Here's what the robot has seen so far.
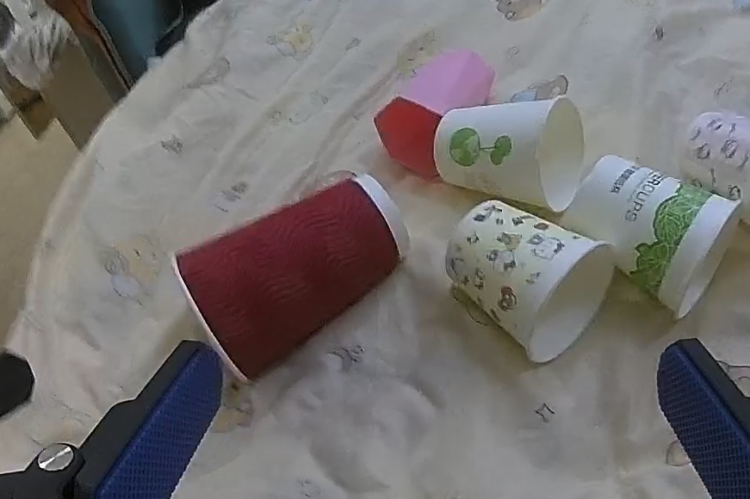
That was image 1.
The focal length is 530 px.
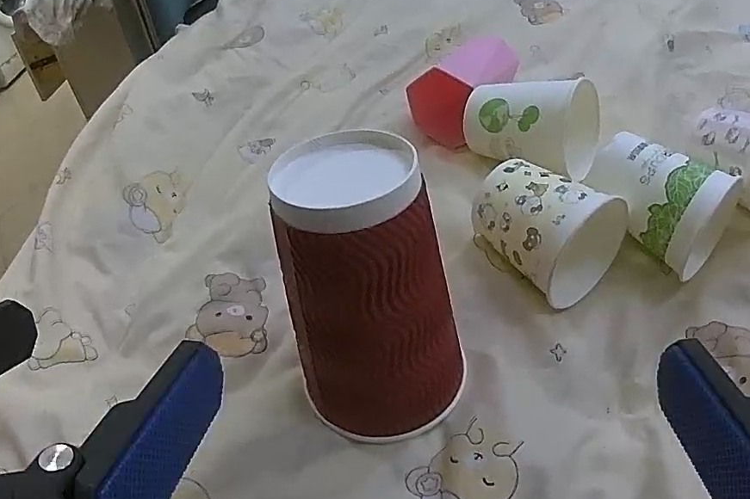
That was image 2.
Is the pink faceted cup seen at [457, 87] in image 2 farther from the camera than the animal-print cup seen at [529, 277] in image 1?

Yes

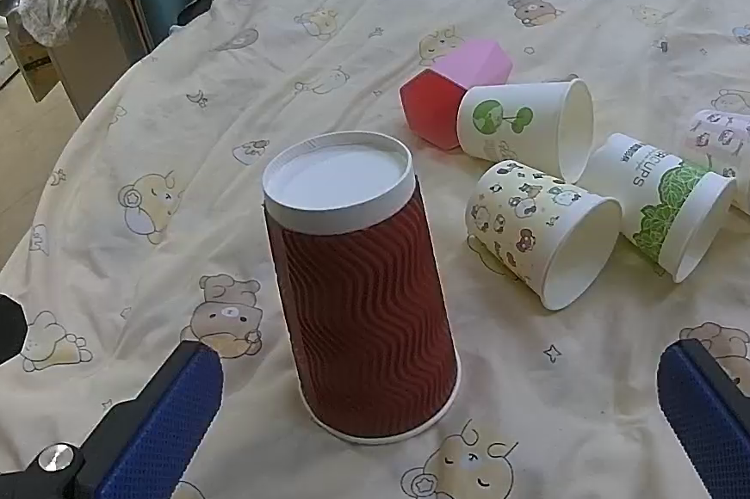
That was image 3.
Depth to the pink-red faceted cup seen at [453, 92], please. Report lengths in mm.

380

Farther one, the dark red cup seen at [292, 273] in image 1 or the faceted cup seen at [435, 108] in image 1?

faceted cup

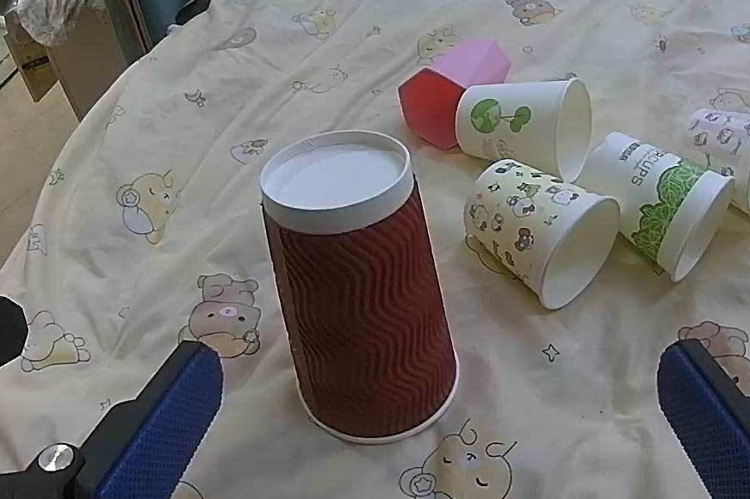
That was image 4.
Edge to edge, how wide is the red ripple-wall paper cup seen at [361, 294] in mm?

64

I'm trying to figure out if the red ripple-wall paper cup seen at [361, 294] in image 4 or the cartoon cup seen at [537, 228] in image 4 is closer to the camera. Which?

red ripple-wall paper cup

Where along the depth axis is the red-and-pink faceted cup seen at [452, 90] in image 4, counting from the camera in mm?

379

